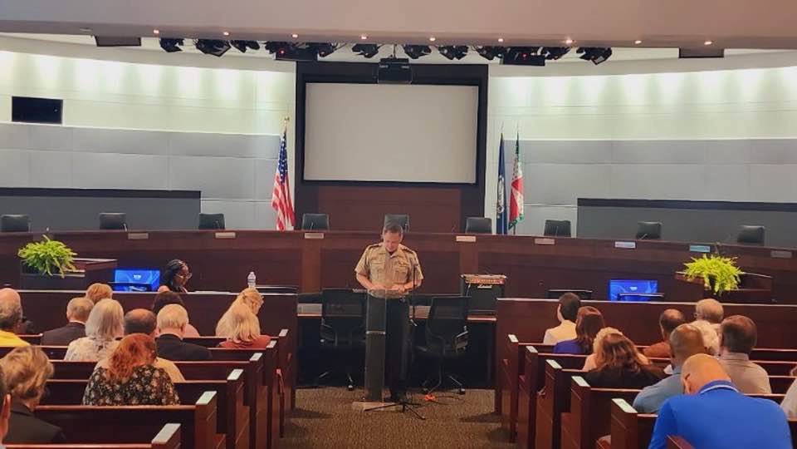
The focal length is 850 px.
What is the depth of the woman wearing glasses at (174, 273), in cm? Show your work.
Opposite edges: (160, 275), (191, 275)
True span ≈ 26.7 cm
Apparent span = 191 - 160 = 31 px
Distance from the camera = focal length * true span / apparent span = 850 * 26.7 / 31 = 732.1 cm
